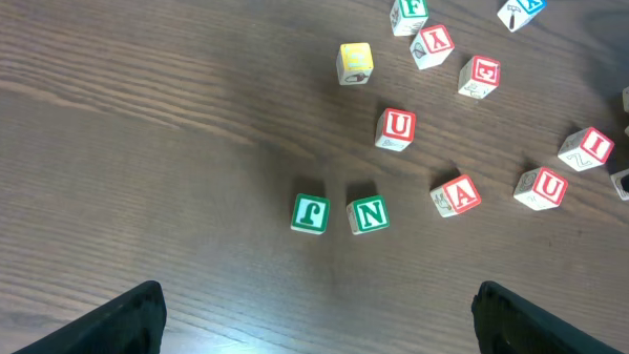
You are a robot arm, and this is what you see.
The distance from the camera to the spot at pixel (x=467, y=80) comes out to 356mm.
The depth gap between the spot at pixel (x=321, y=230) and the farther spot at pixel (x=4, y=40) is 47mm.
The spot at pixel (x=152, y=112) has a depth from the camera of 343mm.
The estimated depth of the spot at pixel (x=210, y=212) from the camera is 325mm.
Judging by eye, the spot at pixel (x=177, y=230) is 318mm from the camera.
